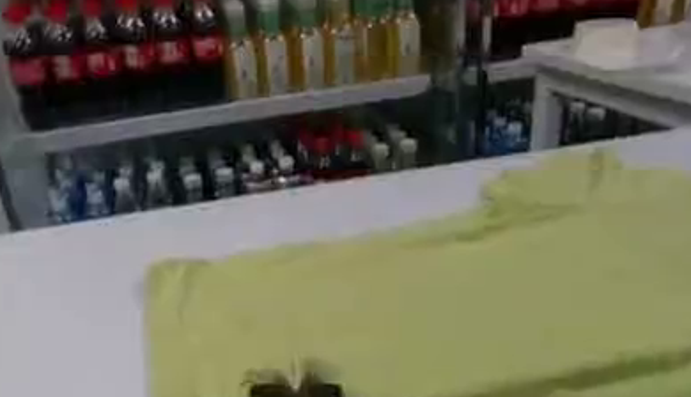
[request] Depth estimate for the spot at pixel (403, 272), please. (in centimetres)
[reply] Its depth is about 40.8 cm.
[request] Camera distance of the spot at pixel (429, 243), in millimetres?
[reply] Somewhere near 443 mm.
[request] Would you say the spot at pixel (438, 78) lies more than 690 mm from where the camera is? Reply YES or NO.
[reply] YES
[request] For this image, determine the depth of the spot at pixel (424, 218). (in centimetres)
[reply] I'd say 49.0 cm.
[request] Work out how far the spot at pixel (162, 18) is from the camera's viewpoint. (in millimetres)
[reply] Around 1133 mm.
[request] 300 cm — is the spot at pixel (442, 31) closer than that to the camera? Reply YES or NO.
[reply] YES
